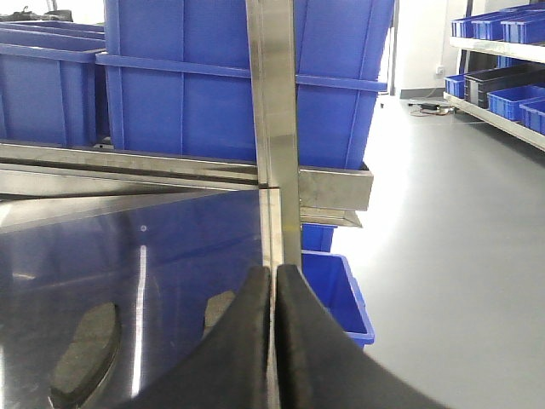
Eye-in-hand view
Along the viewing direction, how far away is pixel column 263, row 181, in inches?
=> 26.1
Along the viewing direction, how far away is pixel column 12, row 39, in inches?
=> 32.1
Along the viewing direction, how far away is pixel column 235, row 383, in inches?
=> 2.5
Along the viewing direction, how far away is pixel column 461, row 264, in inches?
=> 79.4
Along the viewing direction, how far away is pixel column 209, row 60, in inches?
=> 26.9
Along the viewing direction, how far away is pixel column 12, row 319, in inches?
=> 15.2
